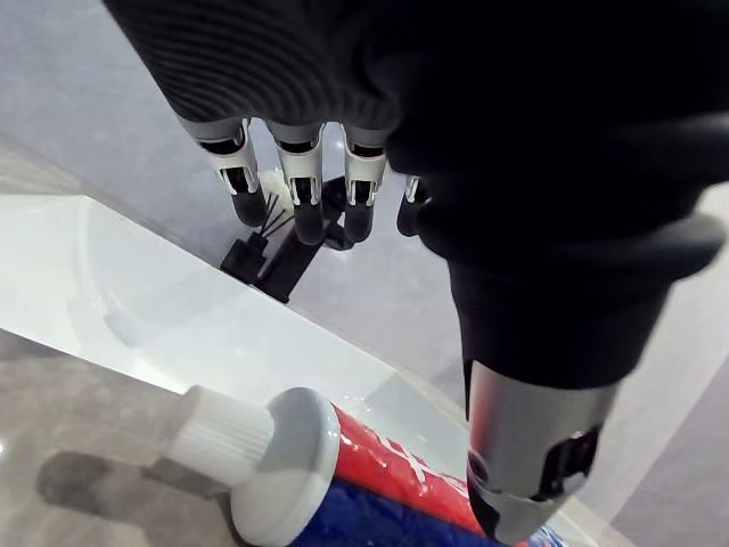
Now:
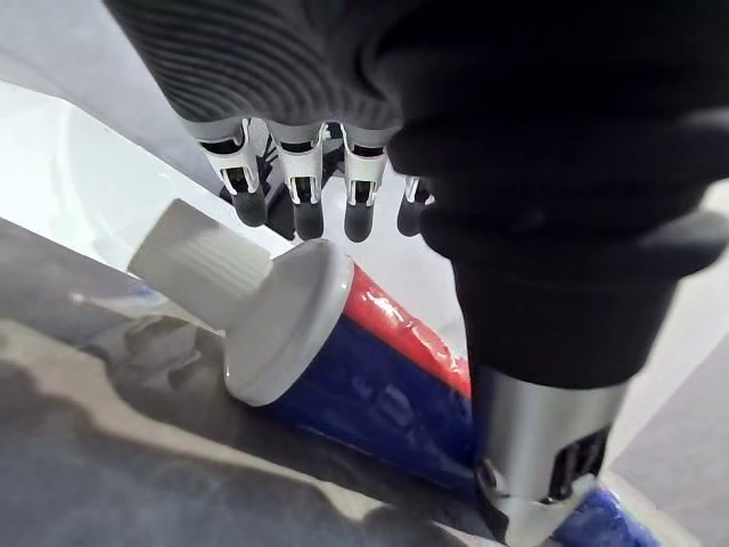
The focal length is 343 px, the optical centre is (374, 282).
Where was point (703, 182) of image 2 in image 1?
on the gripper
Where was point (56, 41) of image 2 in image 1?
[74, 125]
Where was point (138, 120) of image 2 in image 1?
[146, 190]
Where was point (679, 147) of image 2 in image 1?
on the gripper
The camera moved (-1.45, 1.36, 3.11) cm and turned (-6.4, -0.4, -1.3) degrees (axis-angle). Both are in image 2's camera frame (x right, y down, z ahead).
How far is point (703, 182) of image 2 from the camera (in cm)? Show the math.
Same point in image 1: it moves with the camera, so can't triangulate
Depth ≈ 4.0 cm
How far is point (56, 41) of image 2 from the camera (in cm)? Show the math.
Same point in image 1: (74, 125)
Lens distortion: too large to triangulate
Depth ≈ 33.2 cm
